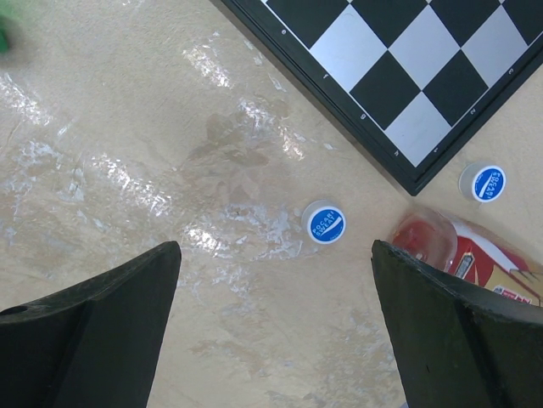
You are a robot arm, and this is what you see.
**Question:** How far is the surface at 239,255 from where the picture was taken, in cm? Roughly is fine. Don't use digits.
**Answer:** twenty-five centimetres

**Question:** I'm wondering how far the surface at 29,357 is from the surface at 222,156. [cm] Roughly is fine. Don't use digits.
**Answer:** eighteen centimetres

**Question:** the camera and the surface at 29,357 more than 3 centimetres apart? (Y/N)
**Answer:** Y

**Question:** what depth is the surface at 222,156 at
[cm] Roughly is fine. Don't use digits.
**Answer:** twenty-three centimetres

**Question:** Looking at this photo, what's the depth of the surface at 188,115, in cm? Roughly is fine. Don't use digits.
**Answer:** twenty-two centimetres

**Question:** how far away is the surface at 335,231 from the camera in this shot
[cm] Roughly is fine. Don't use digits.
**Answer:** twenty-four centimetres

